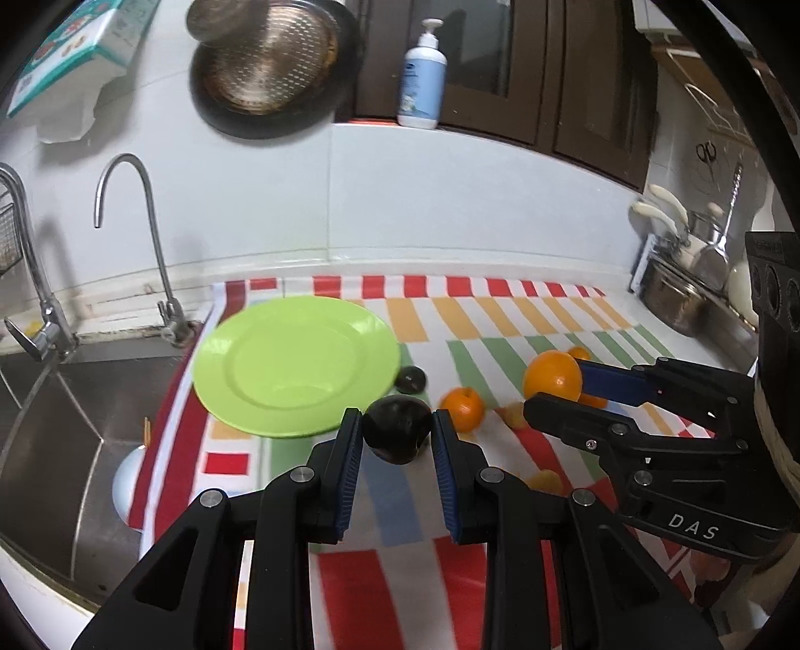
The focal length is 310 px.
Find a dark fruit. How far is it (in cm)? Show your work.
Location: (395, 425)
Edges: (377, 455), (412, 397)
Apparent size = √((412 − 377)² + (455 − 397)²) = 68 px
Real size ≈ 2.7 cm
Distance = focal length × real size ÷ apparent size = 310 × 2.7 ÷ 68 = 12.3 cm
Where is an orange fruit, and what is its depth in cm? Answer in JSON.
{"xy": [554, 373], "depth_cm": 13.7}
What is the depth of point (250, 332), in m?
0.34
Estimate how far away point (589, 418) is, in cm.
11.0
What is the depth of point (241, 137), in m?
0.30
